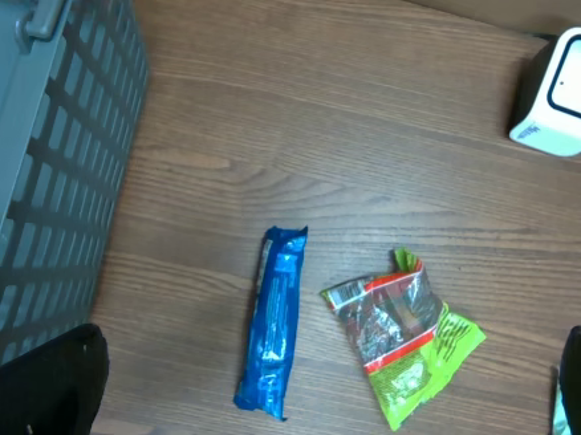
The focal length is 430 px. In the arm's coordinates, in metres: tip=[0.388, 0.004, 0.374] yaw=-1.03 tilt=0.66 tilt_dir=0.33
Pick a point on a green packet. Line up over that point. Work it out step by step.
Green packet: pixel (413, 340)
Spot straight below the gripper: (270, 293)
Error right in the image ≈ 0.146 m
Error up in the image ≈ -0.047 m
Image right, in the arm's axes = (cos(yaw), sin(yaw)) = (cos(-1.03), sin(-1.03)) = (0.515, -0.857)
Image up, in the arm's axes = (-sin(yaw), cos(yaw)) = (0.857, 0.515)
Move = error right * image right + error up * image up = 0.146 * (0.515, -0.857) + (-0.047) * (0.857, 0.515) = (0.035, -0.149) m
New position = tip + move = (0.388, 0.004) + (0.035, -0.149) = (0.423, -0.145) m
Distance to move = sqrt(0.035^2 + (-0.149)^2) = 0.153 m
Lined up before the move (within 0.02 m)? 0.153 >= 0.02, so no
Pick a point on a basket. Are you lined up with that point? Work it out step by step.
Basket: pixel (24, 52)
Spot straight below the gripper: (270, 293)
Error right in the image ≈ -0.131 m
Error up in the image ≈ 0.120 m
Image right, in the arm's axes = (cos(yaw), sin(yaw)) = (cos(-1.03), sin(-1.03)) = (0.515, -0.857)
Image up, in the arm's axes = (-sin(yaw), cos(yaw)) = (0.857, 0.515)
Move = error right * image right + error up * image up = -0.131 * (0.515, -0.857) + 0.120 * (0.857, 0.515) = (0.035, 0.174) m
New position = tip + move = (0.388, 0.004) + (0.035, 0.174) = (0.423, 0.178) m
Distance to move = sqrt(0.035^2 + 0.174^2) = 0.177 m
Lined up (within 0.02 m)? 0.177 >= 0.02, so no
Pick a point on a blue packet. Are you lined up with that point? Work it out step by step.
Blue packet: pixel (263, 387)
Spot straight below the gripper: (270, 293)
Error right in the image ≈ -0.004 m
Error up in the image ≈ -0.090 m
Image right, in the arm's axes = (cos(yaw), sin(yaw)) = (cos(-1.03), sin(-1.03)) = (0.515, -0.857)
Image up, in the arm's axes = (-sin(yaw), cos(yaw)) = (0.857, 0.515)
Move = error right * image right + error up * image up = -0.004 * (0.515, -0.857) + (-0.090) * (0.857, 0.515) = (-0.079, -0.043) m
New position = tip + move = (0.388, 0.004) + (-0.079, -0.043) = (0.309, -0.039) m
Distance to move = sqrt((-0.079)^2 + (-0.043)^2) = 0.090 m
Lined up (within 0.02 m)? 0.090 >= 0.02, so no
